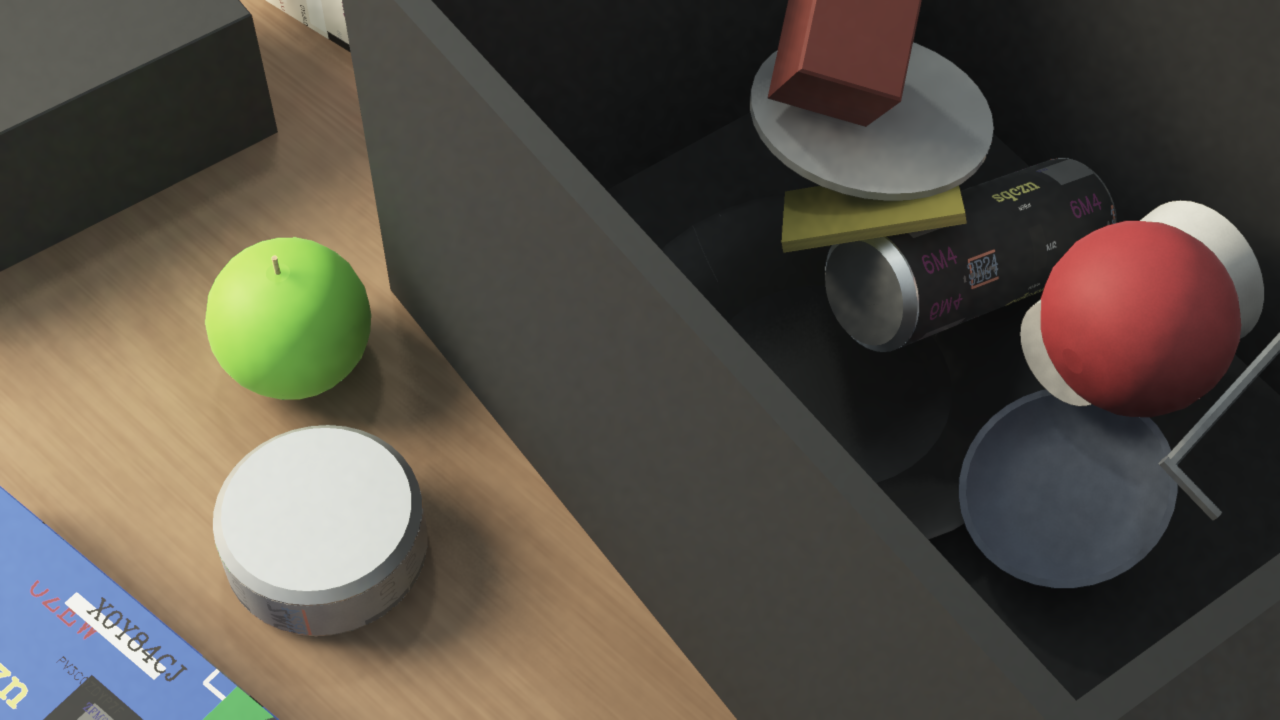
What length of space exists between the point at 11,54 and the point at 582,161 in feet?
0.855

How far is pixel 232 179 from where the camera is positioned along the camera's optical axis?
0.936 m

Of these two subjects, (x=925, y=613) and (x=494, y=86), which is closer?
(x=925, y=613)

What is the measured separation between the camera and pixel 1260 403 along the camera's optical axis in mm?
860

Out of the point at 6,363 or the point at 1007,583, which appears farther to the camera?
the point at 6,363

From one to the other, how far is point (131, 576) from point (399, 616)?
11.5 cm

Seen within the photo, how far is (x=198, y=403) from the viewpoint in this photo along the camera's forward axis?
862 mm

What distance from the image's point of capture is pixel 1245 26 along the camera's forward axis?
2.511 feet

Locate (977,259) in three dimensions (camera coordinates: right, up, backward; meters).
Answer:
(0.139, 0.041, -0.800)

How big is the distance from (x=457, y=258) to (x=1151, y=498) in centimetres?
29.6

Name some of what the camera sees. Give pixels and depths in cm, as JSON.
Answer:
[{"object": "tile", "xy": [861, 216], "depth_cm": 79.3}, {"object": "can", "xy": [321, 530], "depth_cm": 78.4}]

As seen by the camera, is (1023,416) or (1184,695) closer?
(1184,695)

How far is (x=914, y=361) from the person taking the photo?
867mm

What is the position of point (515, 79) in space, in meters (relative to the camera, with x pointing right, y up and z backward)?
(-0.053, 0.119, -0.828)

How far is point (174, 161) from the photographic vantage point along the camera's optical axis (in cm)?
92.3

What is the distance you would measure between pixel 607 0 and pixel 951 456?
0.801ft

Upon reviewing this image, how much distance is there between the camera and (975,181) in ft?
3.062

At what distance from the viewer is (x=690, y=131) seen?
0.938 metres
